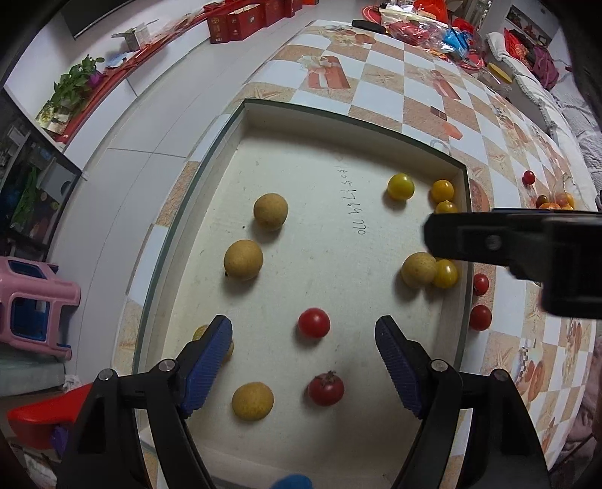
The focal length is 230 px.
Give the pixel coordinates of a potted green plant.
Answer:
[76, 81]

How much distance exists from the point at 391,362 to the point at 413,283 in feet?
0.267

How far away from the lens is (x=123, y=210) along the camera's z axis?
29.95 inches

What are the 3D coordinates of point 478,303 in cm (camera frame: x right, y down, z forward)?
(15.9, 4.2, 16.4)

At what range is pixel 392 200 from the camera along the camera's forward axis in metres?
0.178

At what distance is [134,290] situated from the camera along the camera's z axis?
0.151 meters

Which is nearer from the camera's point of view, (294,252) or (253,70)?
(294,252)

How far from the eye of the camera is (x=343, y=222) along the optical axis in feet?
0.558

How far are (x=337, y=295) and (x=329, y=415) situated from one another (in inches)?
3.45

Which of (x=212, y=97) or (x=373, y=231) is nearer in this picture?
(x=373, y=231)

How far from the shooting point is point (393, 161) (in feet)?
0.617

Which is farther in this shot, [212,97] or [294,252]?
[212,97]

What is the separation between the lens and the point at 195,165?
180 millimetres

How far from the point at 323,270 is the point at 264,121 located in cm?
14.2

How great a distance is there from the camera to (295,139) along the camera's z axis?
7.42 inches

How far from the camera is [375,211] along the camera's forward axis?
17.4 centimetres

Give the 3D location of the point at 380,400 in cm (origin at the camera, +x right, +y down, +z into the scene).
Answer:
(5.6, 10.5, 14.0)

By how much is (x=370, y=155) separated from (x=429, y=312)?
0.467 ft
